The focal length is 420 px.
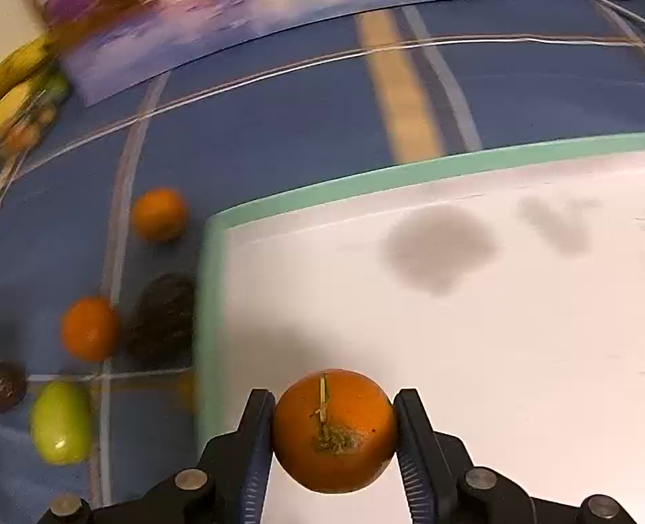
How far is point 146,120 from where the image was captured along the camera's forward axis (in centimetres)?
32.2

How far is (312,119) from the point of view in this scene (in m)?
0.27

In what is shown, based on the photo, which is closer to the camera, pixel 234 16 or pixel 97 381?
pixel 97 381

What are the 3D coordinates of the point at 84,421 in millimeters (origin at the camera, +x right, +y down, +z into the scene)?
(-136, 88, 198)

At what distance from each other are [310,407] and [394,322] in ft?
0.33

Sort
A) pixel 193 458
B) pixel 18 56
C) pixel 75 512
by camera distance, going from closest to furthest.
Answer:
pixel 75 512 → pixel 193 458 → pixel 18 56

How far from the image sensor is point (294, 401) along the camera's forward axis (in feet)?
0.34

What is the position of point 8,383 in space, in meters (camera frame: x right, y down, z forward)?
(-0.214, 0.077, 0.217)

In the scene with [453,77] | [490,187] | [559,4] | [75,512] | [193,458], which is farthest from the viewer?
[559,4]

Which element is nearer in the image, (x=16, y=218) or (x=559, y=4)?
(x=559, y=4)

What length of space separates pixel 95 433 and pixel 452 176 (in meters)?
0.25

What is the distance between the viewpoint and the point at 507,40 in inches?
10.59

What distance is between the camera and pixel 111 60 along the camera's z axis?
343 mm

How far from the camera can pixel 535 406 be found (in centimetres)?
15.9

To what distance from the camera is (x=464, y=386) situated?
171mm

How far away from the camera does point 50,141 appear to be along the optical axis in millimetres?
370

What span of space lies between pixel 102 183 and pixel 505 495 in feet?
1.09

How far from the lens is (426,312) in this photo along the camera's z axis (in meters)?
0.19

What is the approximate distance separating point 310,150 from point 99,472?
23.1 centimetres

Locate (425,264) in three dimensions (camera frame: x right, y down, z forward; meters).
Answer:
(0.051, 0.001, 0.202)

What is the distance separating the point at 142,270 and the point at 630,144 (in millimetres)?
300

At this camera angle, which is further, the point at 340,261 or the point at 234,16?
the point at 234,16

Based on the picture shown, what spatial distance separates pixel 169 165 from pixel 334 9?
7.82 inches
